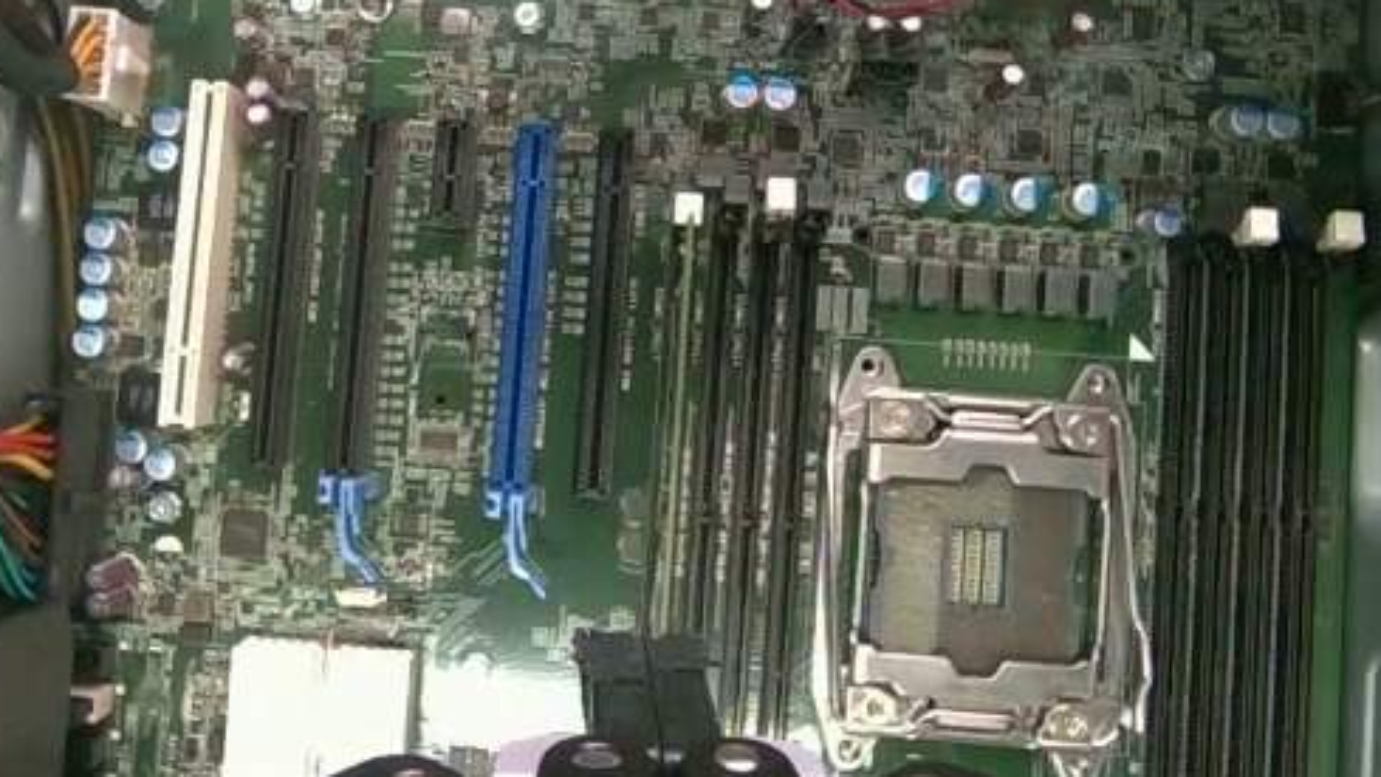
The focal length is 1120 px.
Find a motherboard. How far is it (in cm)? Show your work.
Location: (529, 312)
Endpoints: (97, 385), (1348, 388)
Apparent span = sqrt((1348 - 97)**2 + (388 - 385)**2) = 1251 px
Actual span ~ 31.5 cm
Depth = focal length * actual span / apparent span = 1120 * 31.5 / 1251 = 28.2 cm
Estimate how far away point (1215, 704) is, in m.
0.267
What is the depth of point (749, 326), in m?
0.278
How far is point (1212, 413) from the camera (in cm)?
27.0
